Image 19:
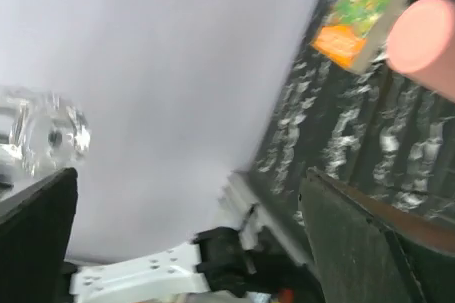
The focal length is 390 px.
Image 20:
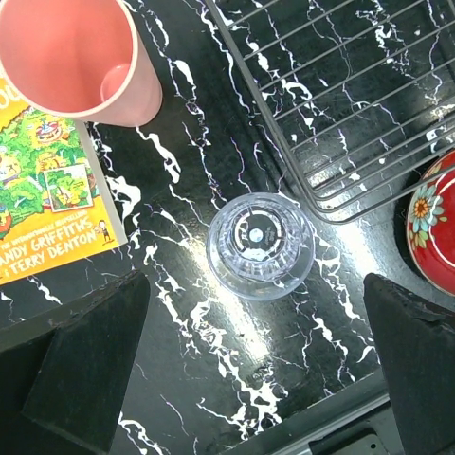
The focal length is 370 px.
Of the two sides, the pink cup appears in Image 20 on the left.
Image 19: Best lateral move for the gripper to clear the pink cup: left.
